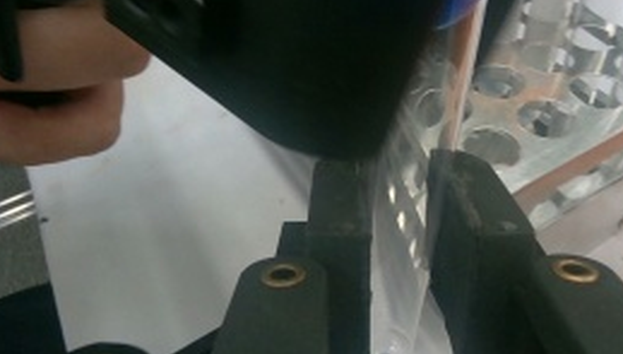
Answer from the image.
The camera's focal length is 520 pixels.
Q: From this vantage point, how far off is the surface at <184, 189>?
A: roughly 267 mm
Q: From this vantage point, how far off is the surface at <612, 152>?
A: roughly 159 mm
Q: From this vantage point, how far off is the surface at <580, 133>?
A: roughly 154 mm
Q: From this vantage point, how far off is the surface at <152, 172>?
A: roughly 278 mm
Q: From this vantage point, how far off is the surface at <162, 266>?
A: roughly 236 mm
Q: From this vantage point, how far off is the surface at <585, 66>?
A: roughly 175 mm
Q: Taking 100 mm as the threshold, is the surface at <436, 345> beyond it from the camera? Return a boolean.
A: true
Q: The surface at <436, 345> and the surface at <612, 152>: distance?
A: roughly 92 mm
